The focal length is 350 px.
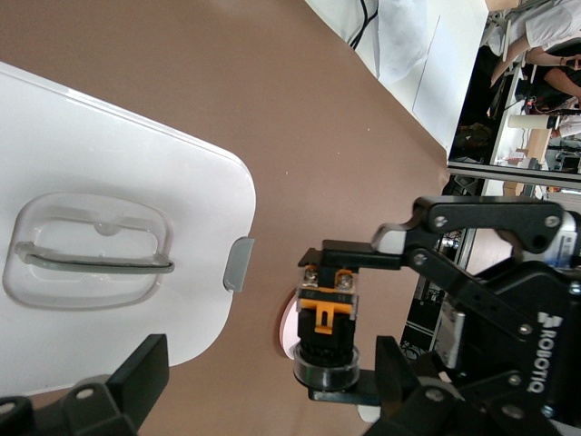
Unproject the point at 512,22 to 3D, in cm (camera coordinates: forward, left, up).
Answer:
(189.1, -118.7, 108.2)

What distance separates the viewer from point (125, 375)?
0.117m

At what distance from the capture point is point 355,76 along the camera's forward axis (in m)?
0.754

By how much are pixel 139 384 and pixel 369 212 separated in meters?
0.847

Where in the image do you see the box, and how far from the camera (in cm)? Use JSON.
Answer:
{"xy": [109, 136], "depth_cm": 27.6}

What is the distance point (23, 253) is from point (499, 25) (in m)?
2.399

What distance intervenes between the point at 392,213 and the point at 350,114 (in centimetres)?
37.4

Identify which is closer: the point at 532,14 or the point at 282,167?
the point at 282,167

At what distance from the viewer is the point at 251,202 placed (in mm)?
402

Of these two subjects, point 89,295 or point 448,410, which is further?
point 89,295

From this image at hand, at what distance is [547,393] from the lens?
182 millimetres

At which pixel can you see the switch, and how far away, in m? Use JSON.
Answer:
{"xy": [329, 324], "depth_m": 0.194}

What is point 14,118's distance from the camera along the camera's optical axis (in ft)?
0.755

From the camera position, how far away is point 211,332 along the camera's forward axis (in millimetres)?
403

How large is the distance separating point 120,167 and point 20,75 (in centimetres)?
8.6

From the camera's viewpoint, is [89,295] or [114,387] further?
[89,295]

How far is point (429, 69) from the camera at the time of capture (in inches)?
40.39

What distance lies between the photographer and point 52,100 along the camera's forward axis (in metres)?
0.243

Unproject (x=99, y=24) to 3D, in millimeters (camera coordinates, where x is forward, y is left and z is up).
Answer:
(386, 215, 218)
